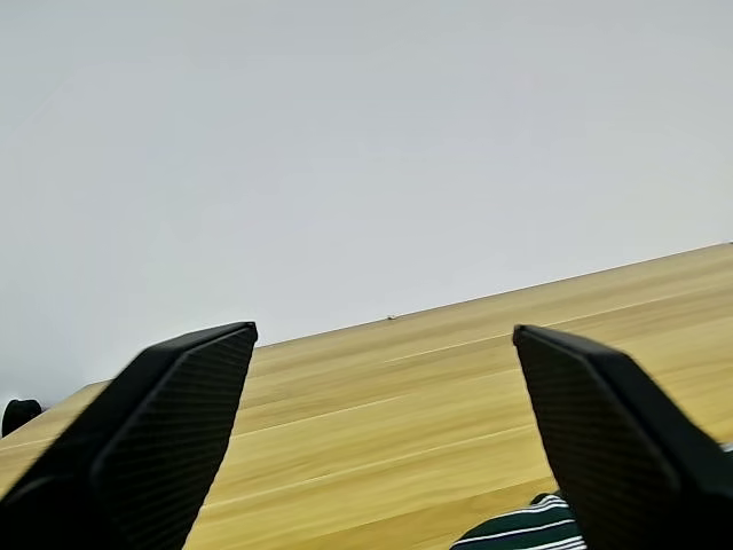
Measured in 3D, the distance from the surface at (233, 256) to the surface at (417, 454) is 54.3cm.
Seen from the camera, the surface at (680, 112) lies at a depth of 70.5cm.
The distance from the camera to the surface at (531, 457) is 32.1cm.
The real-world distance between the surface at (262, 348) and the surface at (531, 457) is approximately 57.6cm.
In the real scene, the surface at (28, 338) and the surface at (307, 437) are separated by 68.3cm, point to point.
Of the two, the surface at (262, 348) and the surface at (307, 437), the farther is the surface at (262, 348).
